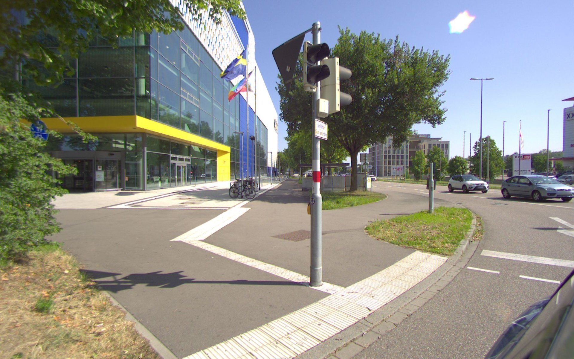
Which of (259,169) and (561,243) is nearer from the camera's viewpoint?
(561,243)

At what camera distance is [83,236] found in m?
8.52

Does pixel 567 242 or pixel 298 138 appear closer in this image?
pixel 567 242

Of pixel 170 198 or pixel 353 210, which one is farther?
pixel 170 198

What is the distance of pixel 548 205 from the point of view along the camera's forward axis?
14071 mm

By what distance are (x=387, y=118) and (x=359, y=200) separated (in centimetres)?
556

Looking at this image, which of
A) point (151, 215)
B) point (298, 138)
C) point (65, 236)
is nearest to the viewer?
point (65, 236)

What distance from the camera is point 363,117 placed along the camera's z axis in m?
17.9

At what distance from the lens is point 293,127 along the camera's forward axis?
21.5m

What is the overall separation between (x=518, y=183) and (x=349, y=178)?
1199 cm

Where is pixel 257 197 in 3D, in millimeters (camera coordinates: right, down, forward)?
(-1680, 1364, 19680)

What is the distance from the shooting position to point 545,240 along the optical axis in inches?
269

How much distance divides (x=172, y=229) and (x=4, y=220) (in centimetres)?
515

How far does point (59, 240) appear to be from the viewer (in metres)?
8.03

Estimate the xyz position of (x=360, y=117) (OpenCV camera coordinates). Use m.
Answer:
(4.62, -3.36, 17.79)

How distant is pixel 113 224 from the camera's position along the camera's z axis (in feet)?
33.3

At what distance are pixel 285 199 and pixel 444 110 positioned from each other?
11895 millimetres

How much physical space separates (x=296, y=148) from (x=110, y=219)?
43.9 meters

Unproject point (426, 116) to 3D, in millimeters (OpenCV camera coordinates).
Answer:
(9631, -3875, 19973)

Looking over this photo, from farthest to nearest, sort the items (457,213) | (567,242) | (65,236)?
1. (457,213)
2. (65,236)
3. (567,242)

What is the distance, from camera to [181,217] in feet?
37.1

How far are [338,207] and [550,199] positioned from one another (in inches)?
504

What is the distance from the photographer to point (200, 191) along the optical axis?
24.2m
